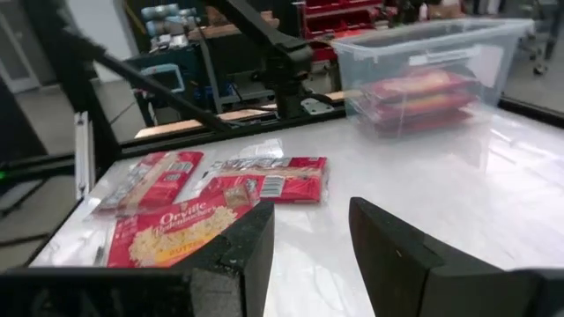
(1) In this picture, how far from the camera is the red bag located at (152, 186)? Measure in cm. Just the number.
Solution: 39.5
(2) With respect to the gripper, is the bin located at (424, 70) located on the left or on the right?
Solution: right
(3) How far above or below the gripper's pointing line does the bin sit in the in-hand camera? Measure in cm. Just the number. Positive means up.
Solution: 3.3
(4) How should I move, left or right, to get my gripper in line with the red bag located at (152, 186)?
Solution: left
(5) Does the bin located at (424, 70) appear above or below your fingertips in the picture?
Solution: above
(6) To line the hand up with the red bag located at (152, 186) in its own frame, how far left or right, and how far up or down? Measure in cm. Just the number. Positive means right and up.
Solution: (-19.5, -11.9)
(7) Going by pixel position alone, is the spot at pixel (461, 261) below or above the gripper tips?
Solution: below
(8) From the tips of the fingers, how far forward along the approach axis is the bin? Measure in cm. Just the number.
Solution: 31.5
